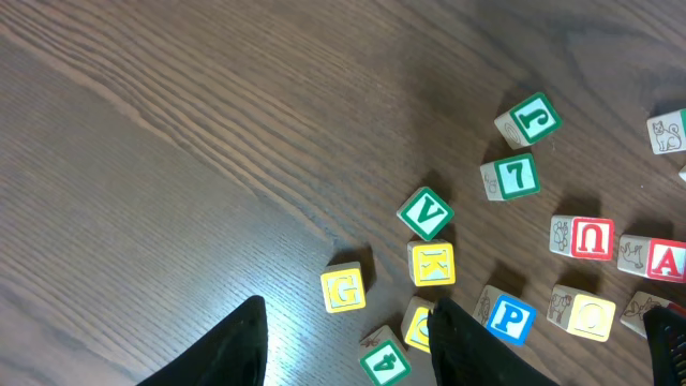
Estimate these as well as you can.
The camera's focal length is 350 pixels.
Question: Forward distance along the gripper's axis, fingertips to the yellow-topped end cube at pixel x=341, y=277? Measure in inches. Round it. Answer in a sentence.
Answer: The forward offset of the yellow-topped end cube at pixel x=341, y=277 from the gripper's fingertips along the gripper's pointing direction is 5 inches.

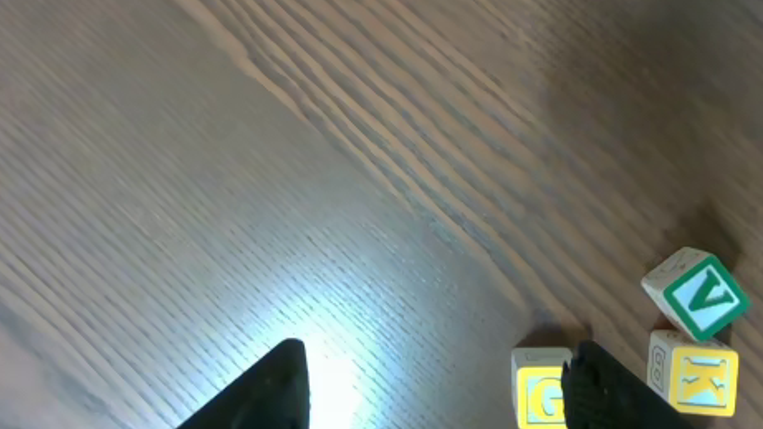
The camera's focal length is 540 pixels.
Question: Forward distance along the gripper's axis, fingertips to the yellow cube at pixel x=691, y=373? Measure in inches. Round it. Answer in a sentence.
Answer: The forward offset of the yellow cube at pixel x=691, y=373 from the gripper's fingertips along the gripper's pointing direction is 4 inches.

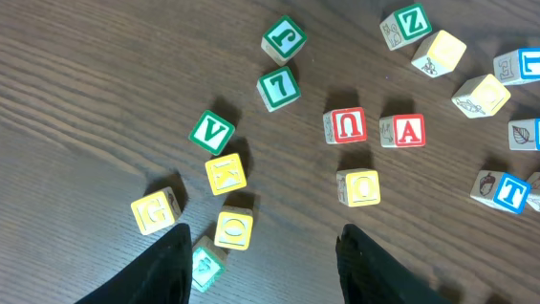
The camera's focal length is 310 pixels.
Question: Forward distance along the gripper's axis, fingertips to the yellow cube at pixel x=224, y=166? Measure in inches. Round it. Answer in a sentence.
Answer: The forward offset of the yellow cube at pixel x=224, y=166 from the gripper's fingertips along the gripper's pointing direction is 6 inches.

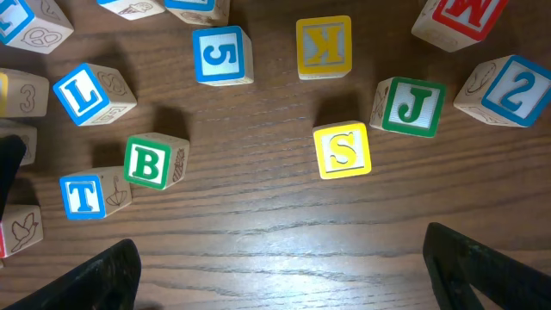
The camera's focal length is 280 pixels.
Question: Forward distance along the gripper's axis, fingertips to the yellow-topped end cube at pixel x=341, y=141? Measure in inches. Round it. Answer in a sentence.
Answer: The forward offset of the yellow-topped end cube at pixel x=341, y=141 from the gripper's fingertips along the gripper's pointing direction is 3 inches.

